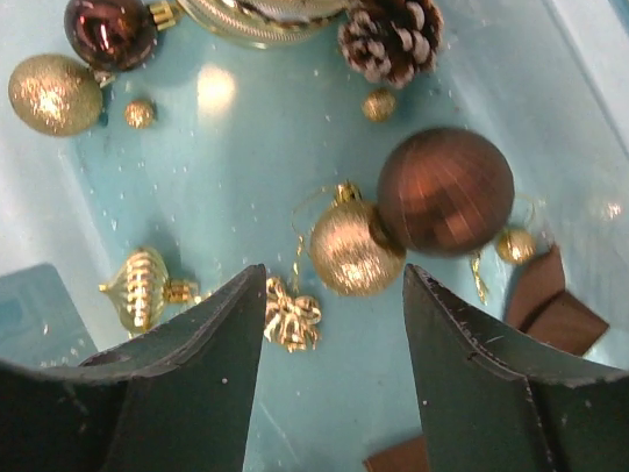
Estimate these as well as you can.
depth of the point at (x=6, y=244)
26.8 centimeters
Taking depth into account, what's the distance between the point at (x=556, y=304) and the point at (x=0, y=341)?
22.3 centimeters
Tell me: the point at (x=428, y=33) or the point at (x=187, y=155), which is nearer the camera?
The point at (x=428, y=33)
The point at (x=48, y=442) or the point at (x=0, y=341): which one is nearer the camera?
The point at (x=48, y=442)
From where this photo was taken, how far away is the point at (x=556, y=304)?
16.9 centimeters
Looking at this photo, what's the depth of the point at (x=347, y=430)?
21.5 centimeters
